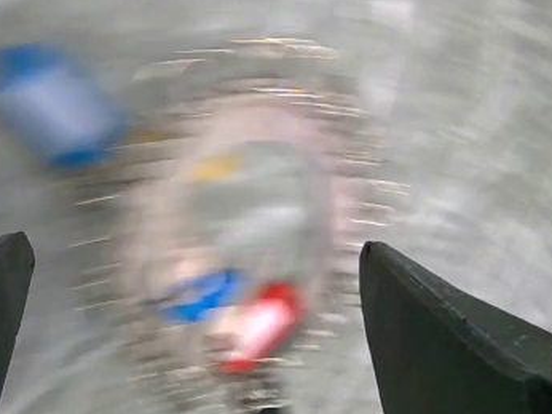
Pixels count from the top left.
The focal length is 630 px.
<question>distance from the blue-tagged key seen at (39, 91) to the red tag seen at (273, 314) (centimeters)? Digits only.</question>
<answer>15.6</answer>
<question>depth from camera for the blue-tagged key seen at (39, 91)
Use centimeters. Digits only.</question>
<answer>21.5</answer>
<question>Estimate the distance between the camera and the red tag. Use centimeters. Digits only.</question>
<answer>30.1</answer>
